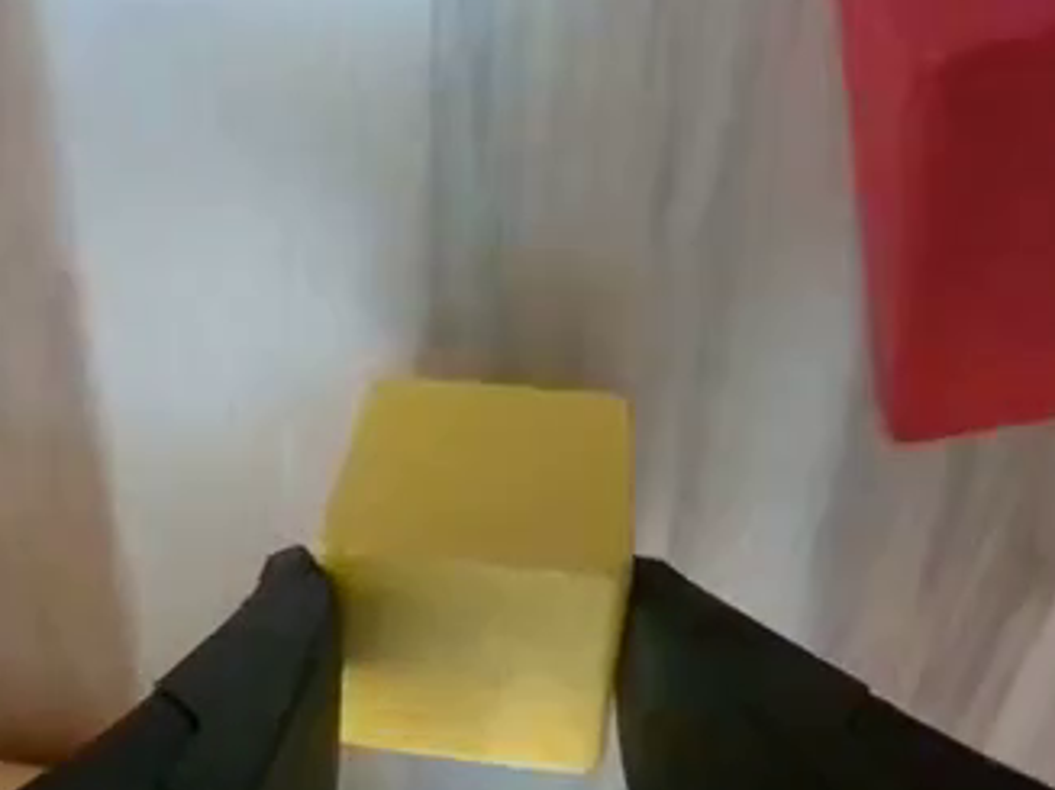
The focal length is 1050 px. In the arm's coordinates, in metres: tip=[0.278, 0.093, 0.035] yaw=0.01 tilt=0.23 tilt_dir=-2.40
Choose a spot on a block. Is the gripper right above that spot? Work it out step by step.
Block: pixel (475, 546)
Going straight down, the gripper lands at: (483, 604)
Error right in the picture: about -0.001 m
Error up in the picture: about 0.012 m
Picture right, in the arm's axes = (cos(yaw), sin(yaw)) = (cos(0.01), sin(0.01)) = (1.000, 0.010)
Picture up, in the arm's axes = (-sin(yaw), cos(yaw)) = (-0.010, 1.000)
Move = error right * picture right + error up * picture up = -0.001 * (1.000, 0.010) + 0.012 * (-0.010, 1.000) = (-0.001, 0.012) m
Goal = tip + move = (0.278, 0.093) + (-0.001, 0.012) = (0.277, 0.105) m
Distance to move = sqrt((-0.001)^2 + 0.012^2) = 0.012 m
Lined up (within 0.02 m)? 0.012 < 0.02, so yes
